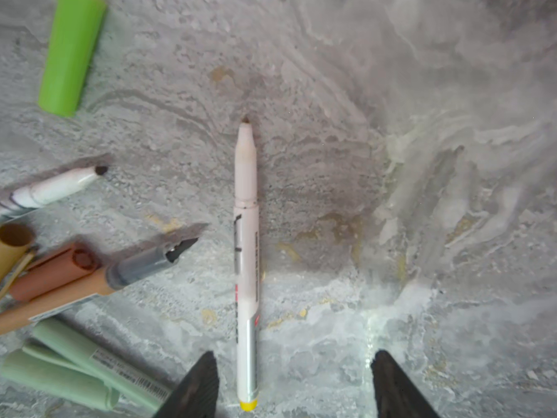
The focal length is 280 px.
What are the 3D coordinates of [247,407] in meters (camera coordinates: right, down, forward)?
(-0.015, 0.096, 0.147)

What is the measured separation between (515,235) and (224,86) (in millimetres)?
125

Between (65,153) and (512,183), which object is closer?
(512,183)

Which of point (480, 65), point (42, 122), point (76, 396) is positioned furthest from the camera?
point (76, 396)

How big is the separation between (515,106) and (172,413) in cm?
13.6

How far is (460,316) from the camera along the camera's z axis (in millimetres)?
120

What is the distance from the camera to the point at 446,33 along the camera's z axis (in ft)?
0.293

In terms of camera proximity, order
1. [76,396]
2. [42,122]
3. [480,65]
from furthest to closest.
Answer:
[76,396] → [42,122] → [480,65]

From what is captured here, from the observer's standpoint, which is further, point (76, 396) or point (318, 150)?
point (76, 396)

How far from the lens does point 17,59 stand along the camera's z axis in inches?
4.39

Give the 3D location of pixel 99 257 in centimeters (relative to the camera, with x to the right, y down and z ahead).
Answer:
(-8.2, 2.1, 13.5)

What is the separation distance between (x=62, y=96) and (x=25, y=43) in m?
0.026

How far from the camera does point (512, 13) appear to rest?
8.5 centimetres

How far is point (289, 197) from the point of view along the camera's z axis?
11.4cm

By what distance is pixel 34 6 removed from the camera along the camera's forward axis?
0.105m

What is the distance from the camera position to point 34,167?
12.5 cm

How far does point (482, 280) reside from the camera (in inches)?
4.48

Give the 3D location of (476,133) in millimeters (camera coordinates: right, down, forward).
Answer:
(72, -26, 97)

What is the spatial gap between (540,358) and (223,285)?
0.148 m

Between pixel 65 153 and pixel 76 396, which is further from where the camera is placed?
pixel 76 396

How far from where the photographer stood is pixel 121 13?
0.101 m

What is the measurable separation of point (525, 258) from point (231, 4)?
14.4 cm

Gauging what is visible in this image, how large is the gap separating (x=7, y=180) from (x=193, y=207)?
8.3 cm
